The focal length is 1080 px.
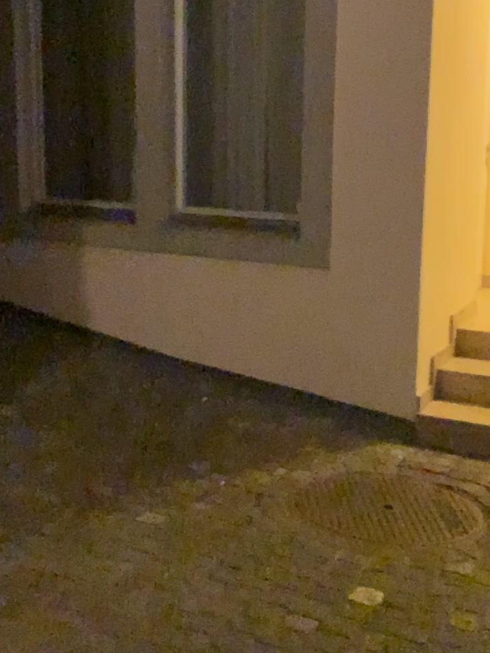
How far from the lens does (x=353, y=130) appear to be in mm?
4769

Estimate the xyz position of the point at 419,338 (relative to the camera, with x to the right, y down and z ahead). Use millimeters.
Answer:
(785, 52, 4871)

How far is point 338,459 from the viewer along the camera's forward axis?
14.4 feet

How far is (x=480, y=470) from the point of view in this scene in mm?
4334

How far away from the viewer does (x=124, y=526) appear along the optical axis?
11.9ft

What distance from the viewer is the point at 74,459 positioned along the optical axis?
420 centimetres

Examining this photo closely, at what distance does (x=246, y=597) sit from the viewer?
10.3 ft

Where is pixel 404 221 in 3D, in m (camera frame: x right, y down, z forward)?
(0.70, -0.46, 4.72)

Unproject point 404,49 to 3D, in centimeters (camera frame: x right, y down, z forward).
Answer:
(68, -118, 456)

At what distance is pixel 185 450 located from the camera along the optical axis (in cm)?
439

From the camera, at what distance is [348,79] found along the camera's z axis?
473 centimetres

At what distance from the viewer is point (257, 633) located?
2.93 meters
